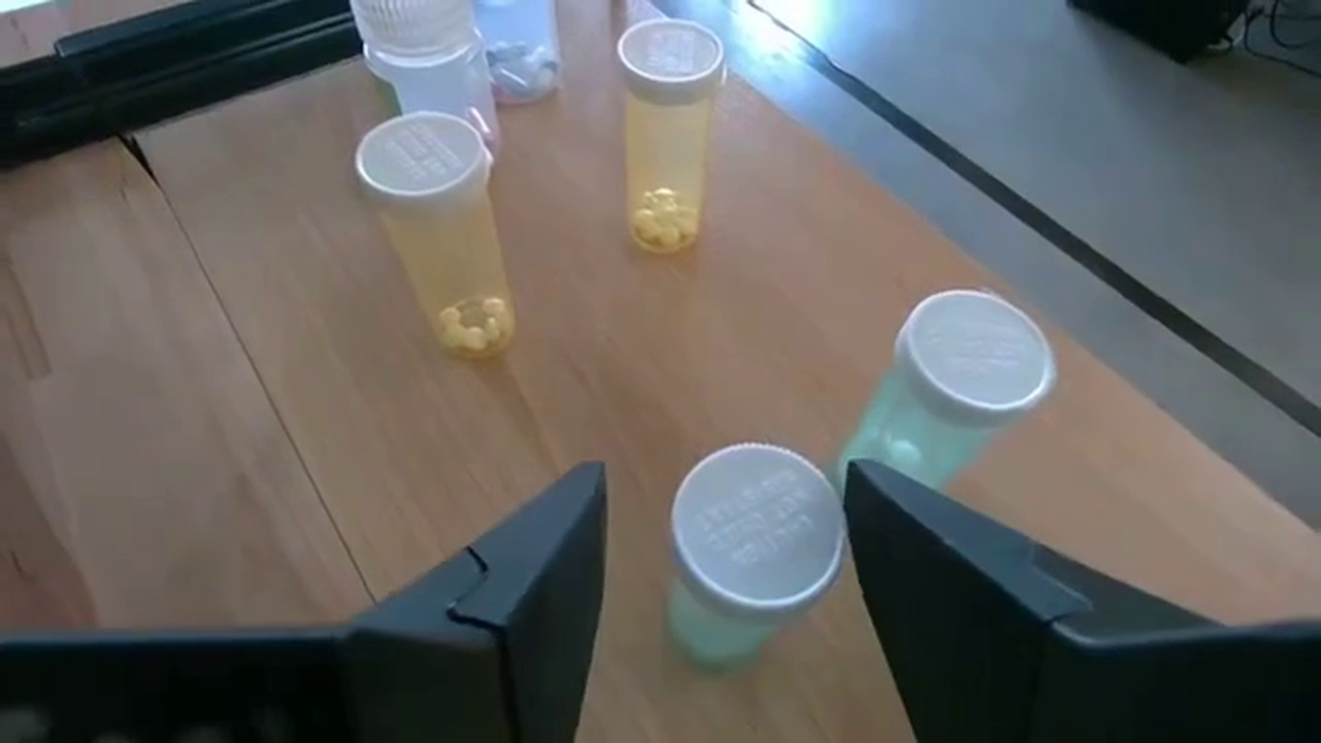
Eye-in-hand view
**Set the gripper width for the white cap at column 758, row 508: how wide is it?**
2.4 centimeters

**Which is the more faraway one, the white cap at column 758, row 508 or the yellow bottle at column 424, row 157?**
the yellow bottle

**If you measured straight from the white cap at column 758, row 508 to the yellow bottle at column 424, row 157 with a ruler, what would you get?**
10.1 centimeters

